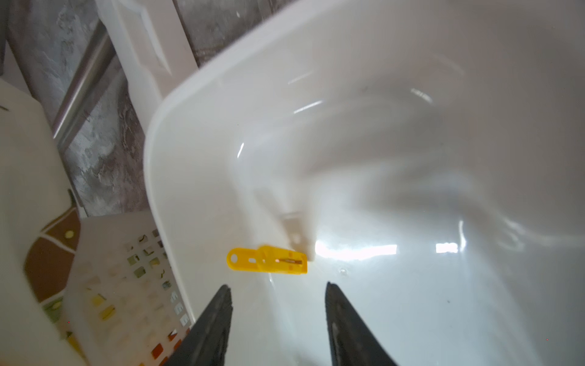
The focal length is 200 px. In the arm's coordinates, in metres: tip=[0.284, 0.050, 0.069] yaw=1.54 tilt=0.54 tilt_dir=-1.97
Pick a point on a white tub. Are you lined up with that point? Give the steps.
White tub: at (411, 127)
Going straight down, the gripper lands at: (322, 236)
Error right in the picture ≈ 0.043 m
Error up in the picture ≈ 0.071 m
Picture right, in the arm's axes = (cos(yaw), sin(yaw)) = (cos(1.54), sin(1.54)) = (0.031, 1.000)
Picture up, in the arm's axes = (-sin(yaw), cos(yaw)) = (-1.000, 0.031)
Move = error right × picture right + error up × picture up = 0.043 × (0.031, 1.000) + 0.071 × (-1.000, 0.031) = (-0.070, 0.045) m
Goal = tip + move = (0.284, 0.050) + (-0.070, 0.045) = (0.214, 0.095) m
Length of the move = √((-0.070)² + 0.045²) = 0.083 m
Lined up (within 0.02 m)? 0.083 ≥ 0.02, so no
